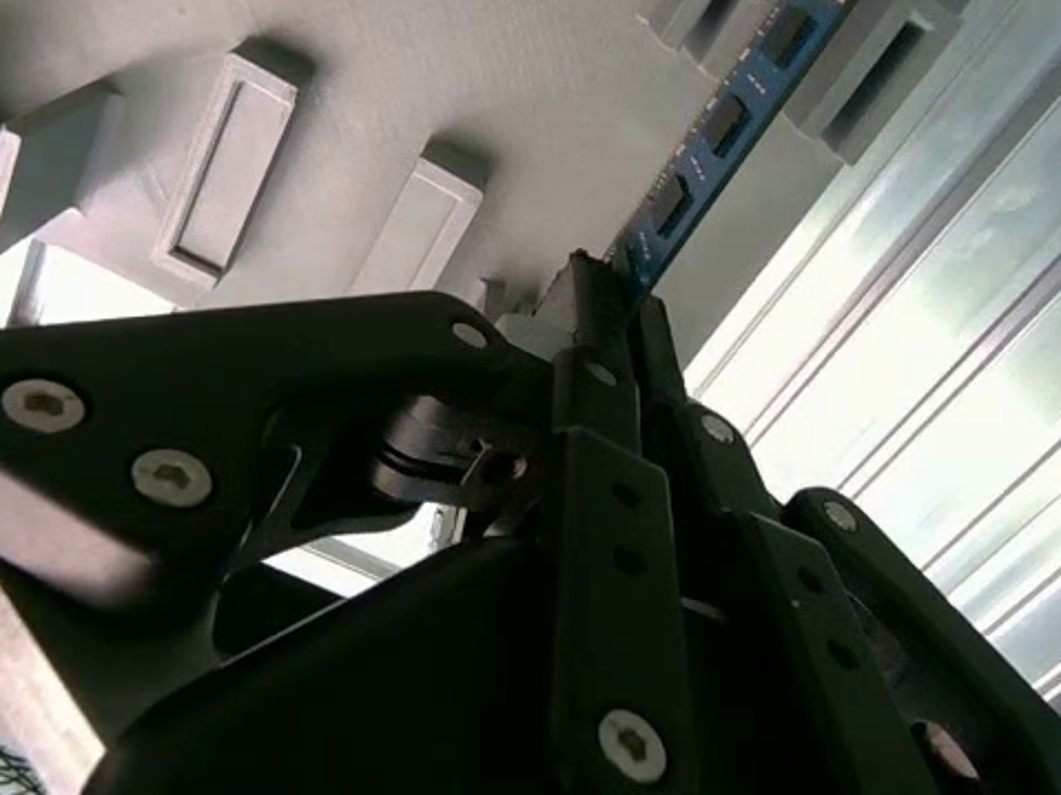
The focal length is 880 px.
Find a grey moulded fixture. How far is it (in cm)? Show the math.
Pixel: (249, 109)
Edges: (182, 275), (275, 48)
Span in pixels = √((275 − 182)² + (275 − 48)²) = 245 px
True span ≈ 6.0 cm
Depth = focal length × true span / span in pixels = 880 × 6.0 / 245 = 21.6 cm
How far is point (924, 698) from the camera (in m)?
0.103
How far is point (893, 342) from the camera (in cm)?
24.4
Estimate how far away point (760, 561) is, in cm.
9.5
